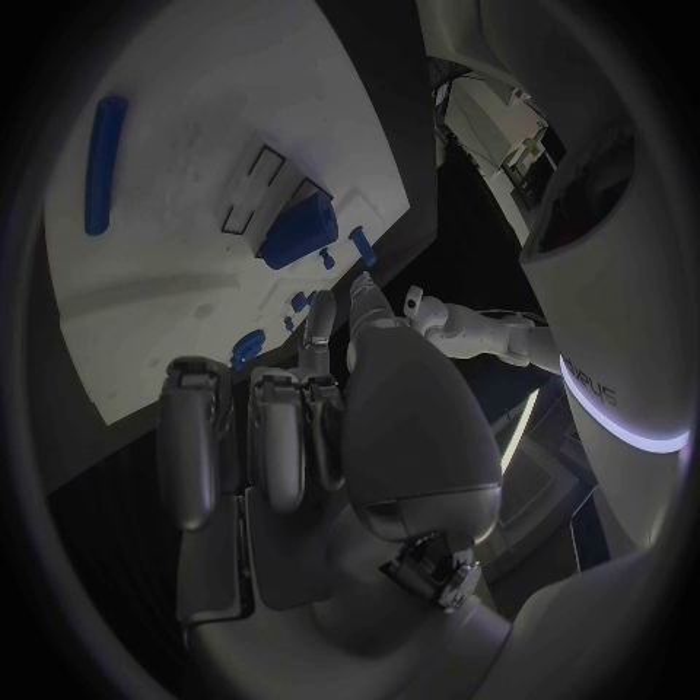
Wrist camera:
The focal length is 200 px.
Is the point at column 368, row 223 nearer the camera than the point at column 194, row 270, or is it the reverse?
The point at column 194, row 270
Is the point at column 385, row 156 nearer the camera than the point at column 483, row 200, or is it the reverse?
The point at column 385, row 156
Is the point at column 269, row 187 nearer the camera than the point at column 340, row 168, or is it the reverse?
The point at column 269, row 187
What's the depth to the block at column 299, row 232?
~13.1 centimeters
How far from the camera would you say the point at column 181, row 325 is?
~14.8 centimeters
So how far is the block at column 299, row 232 from the point at column 181, row 325?
~13.5 centimeters
